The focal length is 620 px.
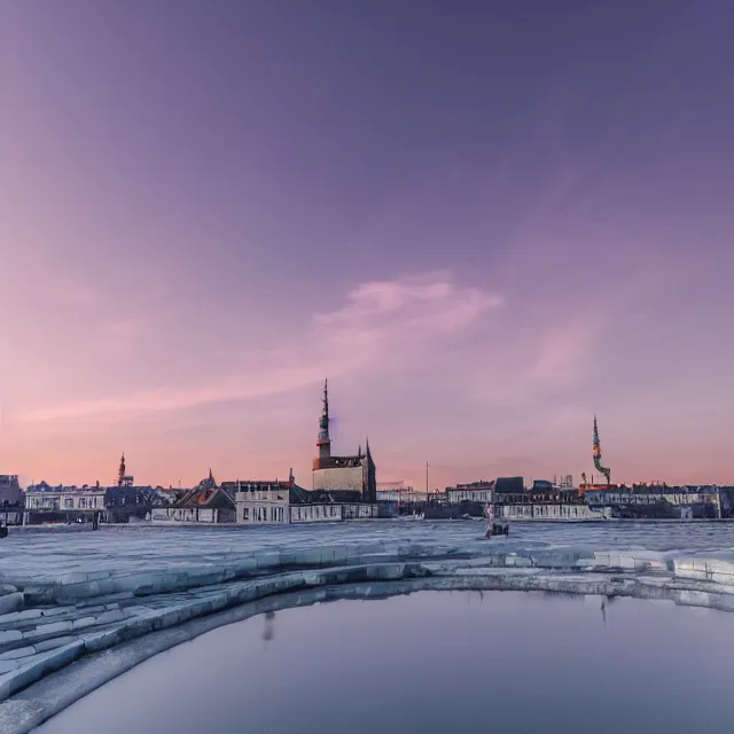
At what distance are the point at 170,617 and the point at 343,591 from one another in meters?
7.01

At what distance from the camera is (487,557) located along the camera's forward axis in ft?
84.6

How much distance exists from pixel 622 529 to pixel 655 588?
169 ft

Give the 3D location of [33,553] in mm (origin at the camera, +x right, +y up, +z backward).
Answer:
(-16811, -9404, -31219)

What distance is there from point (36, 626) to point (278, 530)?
170 ft

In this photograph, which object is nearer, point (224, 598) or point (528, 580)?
point (224, 598)

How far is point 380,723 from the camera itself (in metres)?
8.65

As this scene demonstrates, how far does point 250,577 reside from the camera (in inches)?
841

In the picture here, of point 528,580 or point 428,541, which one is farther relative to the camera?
point 428,541

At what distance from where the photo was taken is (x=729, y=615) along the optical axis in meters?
15.5

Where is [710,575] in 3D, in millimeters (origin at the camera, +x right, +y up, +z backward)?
(11060, -6703, -19922)

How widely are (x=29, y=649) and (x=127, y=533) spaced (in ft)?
169

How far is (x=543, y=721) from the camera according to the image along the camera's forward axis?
867cm

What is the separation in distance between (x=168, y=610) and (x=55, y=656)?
12.9 feet

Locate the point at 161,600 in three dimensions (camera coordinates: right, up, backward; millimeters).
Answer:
(-5521, -6260, -16594)

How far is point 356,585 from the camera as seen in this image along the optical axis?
21047 mm

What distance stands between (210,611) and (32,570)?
964 cm

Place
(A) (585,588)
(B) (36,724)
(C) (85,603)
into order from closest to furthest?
(B) (36,724) → (C) (85,603) → (A) (585,588)

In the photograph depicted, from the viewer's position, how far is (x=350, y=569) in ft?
72.2

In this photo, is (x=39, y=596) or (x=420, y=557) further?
(x=420, y=557)

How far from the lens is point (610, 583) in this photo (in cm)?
1975

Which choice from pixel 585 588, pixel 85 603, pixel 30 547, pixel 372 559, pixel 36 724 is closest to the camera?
pixel 36 724

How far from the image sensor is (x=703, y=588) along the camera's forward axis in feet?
60.4
